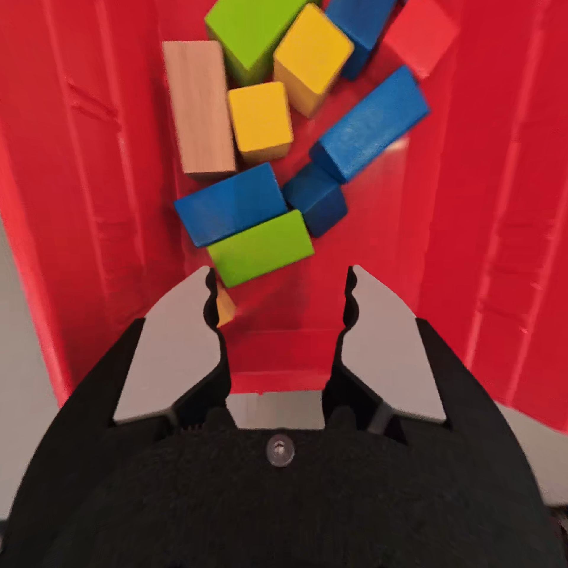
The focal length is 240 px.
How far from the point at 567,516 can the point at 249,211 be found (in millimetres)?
557

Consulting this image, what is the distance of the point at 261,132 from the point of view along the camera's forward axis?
13.0cm

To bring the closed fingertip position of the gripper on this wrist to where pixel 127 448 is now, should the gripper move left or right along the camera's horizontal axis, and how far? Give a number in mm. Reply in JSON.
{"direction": "left", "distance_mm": 33}

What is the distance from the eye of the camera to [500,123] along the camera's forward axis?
0.128m

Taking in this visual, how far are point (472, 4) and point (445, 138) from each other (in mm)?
69

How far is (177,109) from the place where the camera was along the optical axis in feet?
0.409

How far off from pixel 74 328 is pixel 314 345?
0.137 meters

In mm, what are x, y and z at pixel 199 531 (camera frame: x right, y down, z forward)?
(-14, 41, 39)

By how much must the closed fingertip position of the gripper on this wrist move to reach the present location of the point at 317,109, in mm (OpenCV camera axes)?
(22, -100, 6)

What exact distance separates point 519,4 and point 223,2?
14.5cm

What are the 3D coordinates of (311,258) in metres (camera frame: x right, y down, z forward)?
(0.021, -0.020, 0.181)

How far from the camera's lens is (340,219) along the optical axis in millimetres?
171

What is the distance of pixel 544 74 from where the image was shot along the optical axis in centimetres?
10.9

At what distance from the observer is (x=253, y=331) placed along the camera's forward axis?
0.192 meters

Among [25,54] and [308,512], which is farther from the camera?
[25,54]

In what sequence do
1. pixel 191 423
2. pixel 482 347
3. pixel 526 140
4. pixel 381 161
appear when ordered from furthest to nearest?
pixel 381 161, pixel 482 347, pixel 526 140, pixel 191 423

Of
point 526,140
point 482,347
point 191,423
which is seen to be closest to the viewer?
point 191,423

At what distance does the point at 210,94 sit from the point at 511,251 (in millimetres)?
178

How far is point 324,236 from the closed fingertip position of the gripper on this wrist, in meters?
0.053

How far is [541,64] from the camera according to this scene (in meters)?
0.110

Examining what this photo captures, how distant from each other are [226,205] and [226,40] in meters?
0.079

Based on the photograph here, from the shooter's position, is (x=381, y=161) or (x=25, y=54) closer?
(x=25, y=54)

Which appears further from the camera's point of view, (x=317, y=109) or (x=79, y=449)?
(x=317, y=109)

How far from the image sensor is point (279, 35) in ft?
0.402

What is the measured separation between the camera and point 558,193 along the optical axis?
0.349 ft

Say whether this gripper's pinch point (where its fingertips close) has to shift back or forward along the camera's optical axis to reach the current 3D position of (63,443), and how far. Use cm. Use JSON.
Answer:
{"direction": "back", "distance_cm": 9.0}

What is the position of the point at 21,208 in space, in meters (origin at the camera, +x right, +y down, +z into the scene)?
(-0.078, -0.022, 0.071)
